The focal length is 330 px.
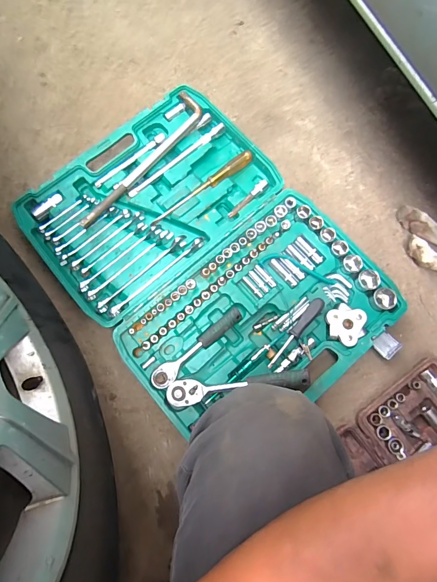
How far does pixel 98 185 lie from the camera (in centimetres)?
66.6

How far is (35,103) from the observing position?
2.442 feet

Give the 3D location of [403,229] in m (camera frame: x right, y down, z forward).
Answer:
(0.386, -0.128, 0.687)

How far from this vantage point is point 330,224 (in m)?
0.63

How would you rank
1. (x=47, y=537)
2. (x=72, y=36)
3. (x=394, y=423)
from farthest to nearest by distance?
1. (x=72, y=36)
2. (x=394, y=423)
3. (x=47, y=537)

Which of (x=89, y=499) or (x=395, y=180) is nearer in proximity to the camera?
(x=89, y=499)

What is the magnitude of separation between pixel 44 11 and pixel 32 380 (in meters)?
0.87

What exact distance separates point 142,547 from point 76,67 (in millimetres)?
995

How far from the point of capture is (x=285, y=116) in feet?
2.44

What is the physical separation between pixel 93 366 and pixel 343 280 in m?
0.49

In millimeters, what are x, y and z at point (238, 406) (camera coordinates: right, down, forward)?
(19, 110, 313)

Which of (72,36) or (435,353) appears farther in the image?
(72,36)

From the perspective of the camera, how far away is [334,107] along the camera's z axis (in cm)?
74.8

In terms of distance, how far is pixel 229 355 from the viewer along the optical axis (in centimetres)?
59.7

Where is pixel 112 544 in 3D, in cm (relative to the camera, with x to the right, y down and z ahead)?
(-13.7, 32.6, 42.4)

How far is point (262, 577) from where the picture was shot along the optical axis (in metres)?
0.20

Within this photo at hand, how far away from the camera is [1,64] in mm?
779

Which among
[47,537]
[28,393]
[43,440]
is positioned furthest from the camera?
[28,393]

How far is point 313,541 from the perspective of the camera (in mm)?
207

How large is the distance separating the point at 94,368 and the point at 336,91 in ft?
2.65

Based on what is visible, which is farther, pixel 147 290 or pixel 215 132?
pixel 215 132

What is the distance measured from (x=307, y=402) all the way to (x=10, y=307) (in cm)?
42.3

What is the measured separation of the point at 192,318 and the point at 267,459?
35.3 centimetres
